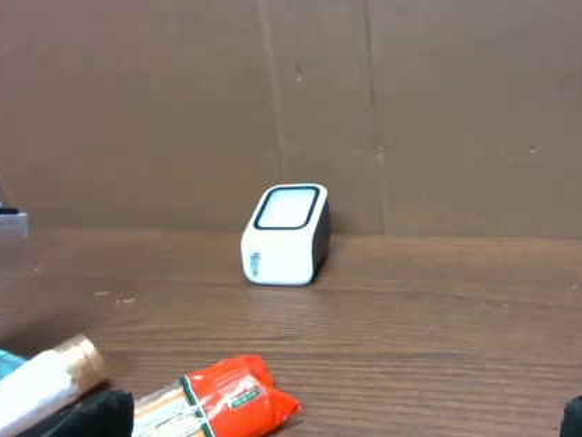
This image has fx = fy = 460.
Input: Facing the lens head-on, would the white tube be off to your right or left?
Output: right
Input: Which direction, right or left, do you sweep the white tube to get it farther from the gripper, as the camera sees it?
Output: left
